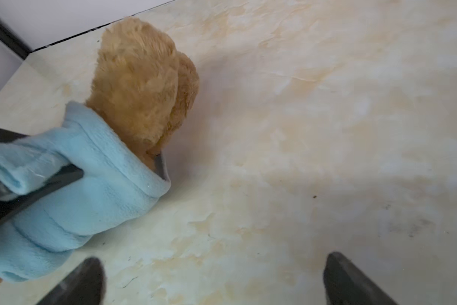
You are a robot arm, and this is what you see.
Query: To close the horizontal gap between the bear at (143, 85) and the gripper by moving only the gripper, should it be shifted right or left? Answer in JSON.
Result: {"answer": "left"}
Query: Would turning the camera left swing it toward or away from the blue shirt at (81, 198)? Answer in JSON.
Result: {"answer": "toward"}
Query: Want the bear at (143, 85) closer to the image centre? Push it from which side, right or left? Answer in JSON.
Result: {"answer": "left"}
